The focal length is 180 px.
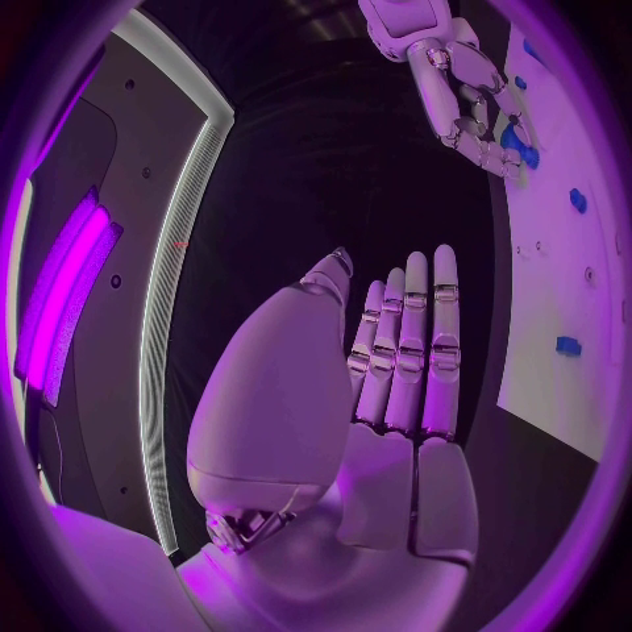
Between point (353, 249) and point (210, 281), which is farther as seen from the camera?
point (210, 281)

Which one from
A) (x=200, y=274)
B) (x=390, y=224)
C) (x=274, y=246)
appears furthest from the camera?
(x=200, y=274)

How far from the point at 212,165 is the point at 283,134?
2.398ft

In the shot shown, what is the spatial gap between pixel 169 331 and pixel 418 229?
146.9cm

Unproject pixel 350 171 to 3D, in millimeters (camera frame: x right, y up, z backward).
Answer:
(126, 453, -612)

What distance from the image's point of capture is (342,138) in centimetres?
64.2

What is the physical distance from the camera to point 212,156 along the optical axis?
106.8cm

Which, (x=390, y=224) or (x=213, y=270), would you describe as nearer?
(x=390, y=224)

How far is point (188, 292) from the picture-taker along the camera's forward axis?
945 mm

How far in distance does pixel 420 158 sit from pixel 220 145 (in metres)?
1.489

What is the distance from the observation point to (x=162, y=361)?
94.0 centimetres

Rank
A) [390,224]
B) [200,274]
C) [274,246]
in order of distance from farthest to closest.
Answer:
[200,274] > [274,246] > [390,224]

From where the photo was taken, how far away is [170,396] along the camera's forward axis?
0.917 m

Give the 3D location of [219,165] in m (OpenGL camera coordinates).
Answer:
(-0.746, 0.901, -1.036)

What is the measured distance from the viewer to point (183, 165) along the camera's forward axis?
935mm

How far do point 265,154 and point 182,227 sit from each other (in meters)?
0.732

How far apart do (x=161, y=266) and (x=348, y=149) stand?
1.281 m

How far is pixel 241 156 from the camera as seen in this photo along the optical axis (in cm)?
92.4

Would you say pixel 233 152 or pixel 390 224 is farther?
pixel 233 152

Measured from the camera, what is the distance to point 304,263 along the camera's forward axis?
2.130 feet

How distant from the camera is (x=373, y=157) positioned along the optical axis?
58.0 cm

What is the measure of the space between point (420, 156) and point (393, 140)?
0.427 feet

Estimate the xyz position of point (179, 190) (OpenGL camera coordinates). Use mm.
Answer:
(-1023, 737, -952)
